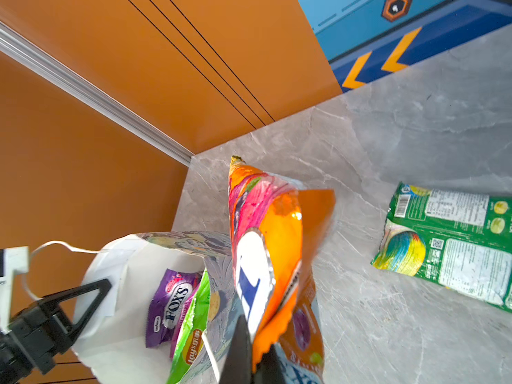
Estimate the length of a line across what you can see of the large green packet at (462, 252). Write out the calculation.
Actual size ~ 12.2 cm
Edges: (451, 288), (480, 195)
Size in pixels = sqrt((480 - 451)**2 + (288 - 195)**2) = 97 px
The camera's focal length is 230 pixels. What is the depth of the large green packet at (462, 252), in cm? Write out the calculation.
Depth = focal length * actual size / size in pixels = 230 * 12.2 / 97 = 28.9 cm
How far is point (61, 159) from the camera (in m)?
0.640
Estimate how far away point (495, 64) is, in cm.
36.9
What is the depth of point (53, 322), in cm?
28.5
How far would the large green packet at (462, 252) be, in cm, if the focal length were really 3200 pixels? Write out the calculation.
Depth = focal length * actual size / size in pixels = 3200 * 12.2 / 97 = 402.5 cm
